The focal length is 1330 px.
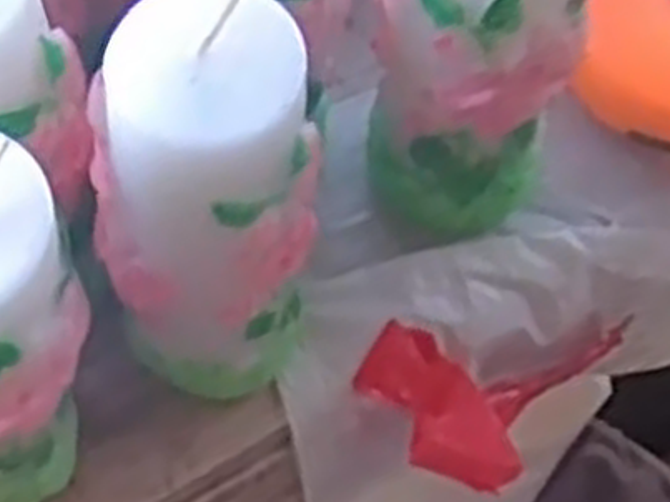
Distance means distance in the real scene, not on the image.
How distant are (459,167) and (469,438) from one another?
6.1cm

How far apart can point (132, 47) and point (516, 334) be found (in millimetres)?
143

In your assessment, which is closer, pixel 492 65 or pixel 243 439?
pixel 492 65

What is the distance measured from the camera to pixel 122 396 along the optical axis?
12.19 inches

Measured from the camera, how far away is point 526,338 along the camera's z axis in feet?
1.106

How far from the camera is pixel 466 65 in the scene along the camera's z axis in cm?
27.6

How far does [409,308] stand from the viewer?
12.71 inches

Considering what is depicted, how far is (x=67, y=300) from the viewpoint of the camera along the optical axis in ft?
0.790

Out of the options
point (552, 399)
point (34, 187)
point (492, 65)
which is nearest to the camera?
point (34, 187)

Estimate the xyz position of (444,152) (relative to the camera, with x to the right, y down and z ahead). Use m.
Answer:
(0.025, -0.023, 0.308)

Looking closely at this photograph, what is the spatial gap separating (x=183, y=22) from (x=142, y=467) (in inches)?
4.64

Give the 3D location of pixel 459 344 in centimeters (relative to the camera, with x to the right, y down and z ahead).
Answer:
(3.0, 2.2, 32.6)

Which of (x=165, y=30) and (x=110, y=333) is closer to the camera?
(x=165, y=30)

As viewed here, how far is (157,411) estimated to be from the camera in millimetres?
309

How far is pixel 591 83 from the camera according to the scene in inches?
13.41

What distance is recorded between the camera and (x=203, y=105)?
0.229 metres

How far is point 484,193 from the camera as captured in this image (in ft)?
1.054

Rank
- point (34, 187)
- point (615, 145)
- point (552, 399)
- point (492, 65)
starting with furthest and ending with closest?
point (552, 399) > point (615, 145) > point (492, 65) > point (34, 187)

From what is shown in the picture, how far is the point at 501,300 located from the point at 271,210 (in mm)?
98

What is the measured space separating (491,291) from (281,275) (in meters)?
0.081

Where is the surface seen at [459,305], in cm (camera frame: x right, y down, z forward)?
(3.0, 1.3, 32.6)

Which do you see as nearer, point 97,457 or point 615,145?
point 97,457

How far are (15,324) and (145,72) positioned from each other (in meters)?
0.049
